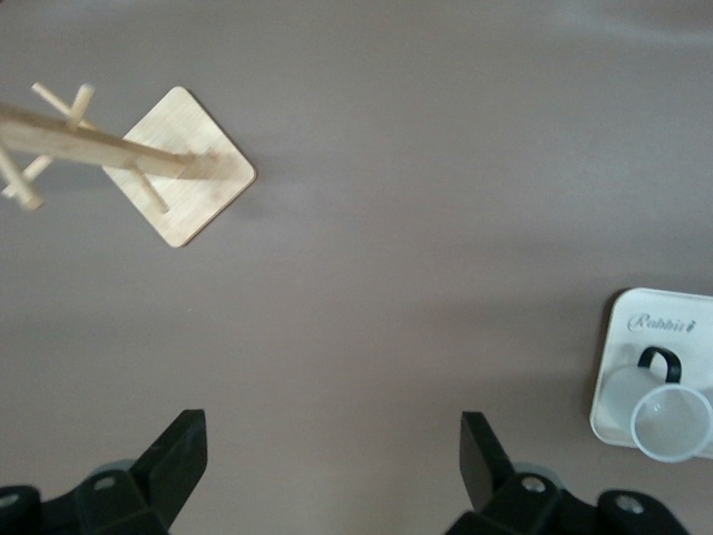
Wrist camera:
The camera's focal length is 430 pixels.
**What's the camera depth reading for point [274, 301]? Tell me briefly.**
The photo places point [274, 301] at a depth of 61.3 cm.

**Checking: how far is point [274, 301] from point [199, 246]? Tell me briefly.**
Point [274, 301] and point [199, 246] are 13.1 cm apart.

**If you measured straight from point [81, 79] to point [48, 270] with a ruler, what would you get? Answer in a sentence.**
The real-world distance between point [81, 79] and point [48, 270] is approximately 27.6 cm.

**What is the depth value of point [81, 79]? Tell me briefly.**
The distance between the lens and point [81, 79] is 59.1 cm.

